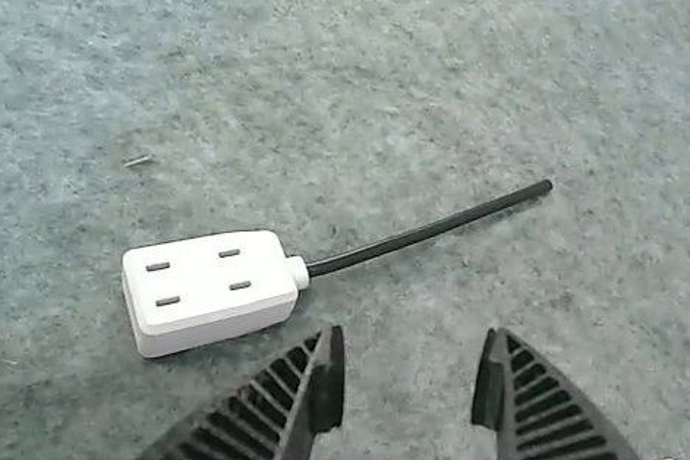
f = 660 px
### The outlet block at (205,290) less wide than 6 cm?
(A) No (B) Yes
(B)

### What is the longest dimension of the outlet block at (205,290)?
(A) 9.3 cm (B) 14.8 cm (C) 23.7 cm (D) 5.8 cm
(D)

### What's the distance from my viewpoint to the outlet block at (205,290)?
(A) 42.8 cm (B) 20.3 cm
(B)

